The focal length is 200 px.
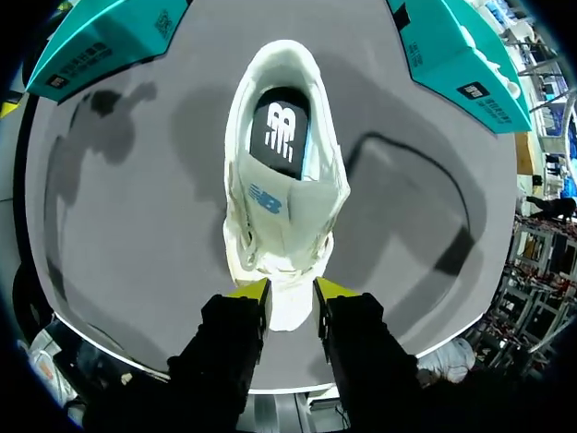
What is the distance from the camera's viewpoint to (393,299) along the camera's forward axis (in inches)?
11.12

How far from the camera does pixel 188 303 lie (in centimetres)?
24.2

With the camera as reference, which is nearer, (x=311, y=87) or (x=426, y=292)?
(x=311, y=87)

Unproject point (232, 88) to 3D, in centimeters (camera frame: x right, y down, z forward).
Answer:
(-7.2, -16.0, 20.1)

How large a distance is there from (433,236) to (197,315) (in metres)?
0.406

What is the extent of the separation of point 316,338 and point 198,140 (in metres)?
0.339

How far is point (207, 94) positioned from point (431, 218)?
1.260 feet

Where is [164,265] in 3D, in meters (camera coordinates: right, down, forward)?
(-0.173, 0.070, 0.229)

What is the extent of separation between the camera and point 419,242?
26.9 centimetres

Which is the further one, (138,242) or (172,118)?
(138,242)

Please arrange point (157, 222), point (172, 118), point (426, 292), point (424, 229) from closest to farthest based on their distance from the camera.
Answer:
1. point (172, 118)
2. point (157, 222)
3. point (424, 229)
4. point (426, 292)

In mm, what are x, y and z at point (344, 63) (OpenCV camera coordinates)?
(79, -217, 207)

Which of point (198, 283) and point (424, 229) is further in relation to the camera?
point (424, 229)

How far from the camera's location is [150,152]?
7.94 inches

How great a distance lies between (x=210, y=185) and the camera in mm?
220

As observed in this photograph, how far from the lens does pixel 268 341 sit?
267 millimetres

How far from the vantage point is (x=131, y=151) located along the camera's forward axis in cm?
19.7

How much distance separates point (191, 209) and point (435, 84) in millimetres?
423

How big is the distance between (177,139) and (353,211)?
0.244 m

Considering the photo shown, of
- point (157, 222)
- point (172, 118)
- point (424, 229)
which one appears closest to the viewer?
point (172, 118)

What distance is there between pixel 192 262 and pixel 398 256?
0.982ft

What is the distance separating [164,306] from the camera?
9.42 inches

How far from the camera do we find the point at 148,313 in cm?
23.9
